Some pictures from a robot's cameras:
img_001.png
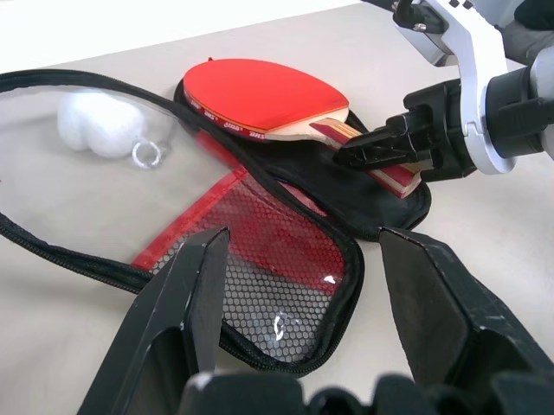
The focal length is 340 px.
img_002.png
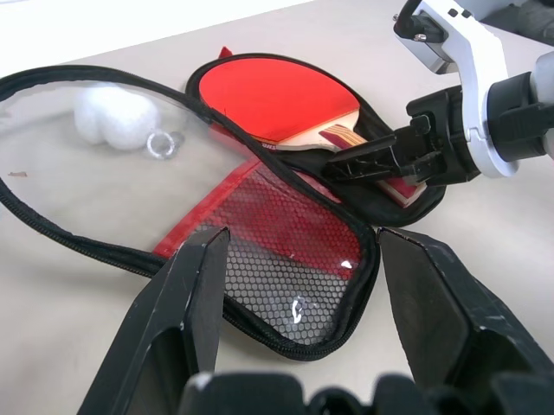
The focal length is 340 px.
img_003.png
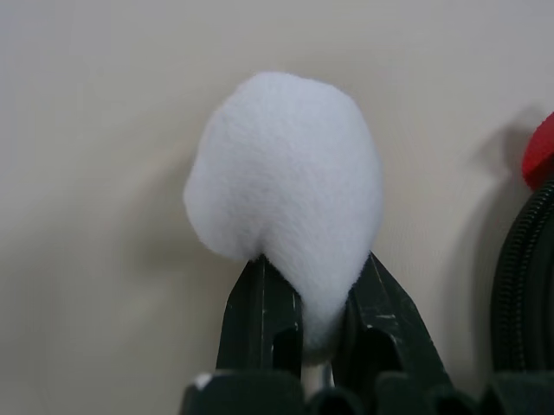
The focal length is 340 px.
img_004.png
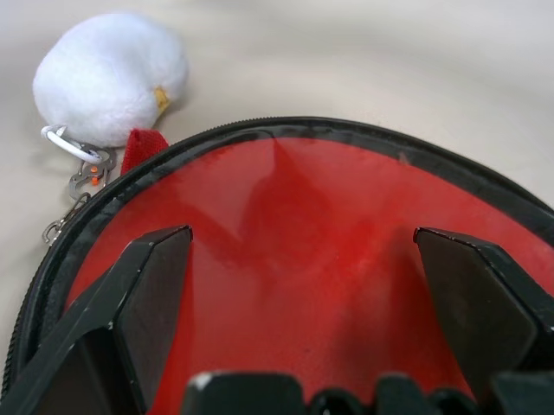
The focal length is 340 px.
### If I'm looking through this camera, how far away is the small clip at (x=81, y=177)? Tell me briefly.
141 millimetres or so.

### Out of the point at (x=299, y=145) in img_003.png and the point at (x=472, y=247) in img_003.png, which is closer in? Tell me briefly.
The point at (x=299, y=145) in img_003.png.

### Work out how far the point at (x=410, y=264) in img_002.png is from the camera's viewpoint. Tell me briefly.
Estimated at 84 millimetres.

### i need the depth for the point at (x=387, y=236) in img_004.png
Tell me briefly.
115 millimetres or so.

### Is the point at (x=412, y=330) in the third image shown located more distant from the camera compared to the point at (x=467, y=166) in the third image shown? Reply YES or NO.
NO

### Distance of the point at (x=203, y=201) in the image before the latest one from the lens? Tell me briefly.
Approximately 71 millimetres.

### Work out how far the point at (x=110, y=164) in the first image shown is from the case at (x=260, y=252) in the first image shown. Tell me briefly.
About 136 millimetres.

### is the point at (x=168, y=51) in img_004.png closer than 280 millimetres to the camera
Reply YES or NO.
YES

